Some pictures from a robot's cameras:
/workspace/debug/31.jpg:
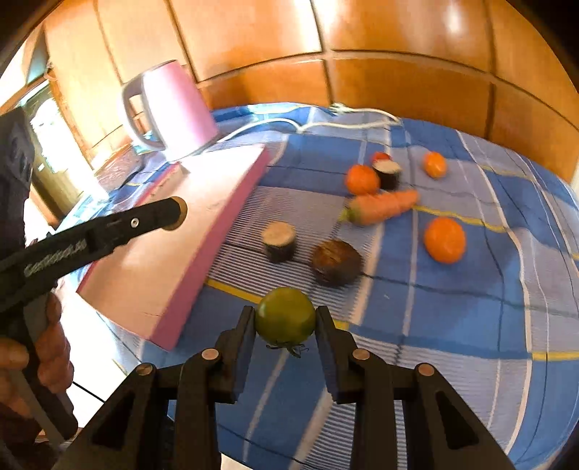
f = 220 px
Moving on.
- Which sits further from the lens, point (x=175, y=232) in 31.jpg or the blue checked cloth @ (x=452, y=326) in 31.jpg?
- Checking the blue checked cloth @ (x=452, y=326) in 31.jpg against point (x=175, y=232) in 31.jpg, the farther from the camera turns out to be point (x=175, y=232) in 31.jpg.
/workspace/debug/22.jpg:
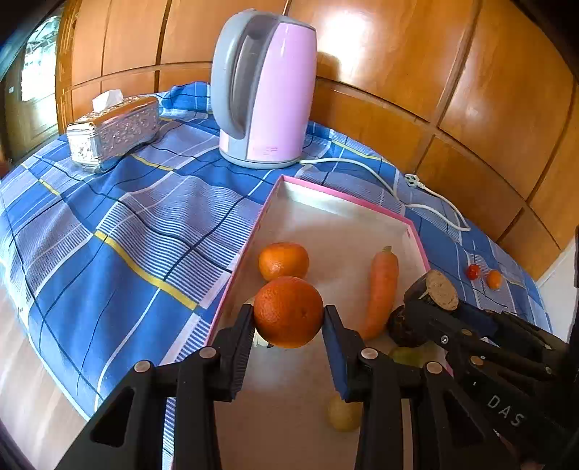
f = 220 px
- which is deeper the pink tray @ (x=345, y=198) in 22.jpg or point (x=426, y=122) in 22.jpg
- Between the pink tray @ (x=345, y=198) in 22.jpg and point (x=426, y=122) in 22.jpg, the more distant from the lens is point (x=426, y=122) in 22.jpg.
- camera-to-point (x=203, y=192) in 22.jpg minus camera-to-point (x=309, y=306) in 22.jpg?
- The range offset of point (x=203, y=192) in 22.jpg beyond point (x=309, y=306) in 22.jpg is 146 mm.
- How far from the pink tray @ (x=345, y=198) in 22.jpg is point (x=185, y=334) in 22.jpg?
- The actual distance between point (x=185, y=334) in 22.jpg and the pink tray @ (x=345, y=198) in 22.jpg is close to 227 mm.
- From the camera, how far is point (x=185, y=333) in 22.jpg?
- Judging by eye, point (x=185, y=333) in 22.jpg is 136 mm from the camera.
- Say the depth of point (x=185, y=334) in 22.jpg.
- Measured from the camera, point (x=185, y=334) in 22.jpg is 135 mm away.
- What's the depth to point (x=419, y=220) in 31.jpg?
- The distance between the lens and point (x=419, y=220) in 31.jpg is 198 mm.
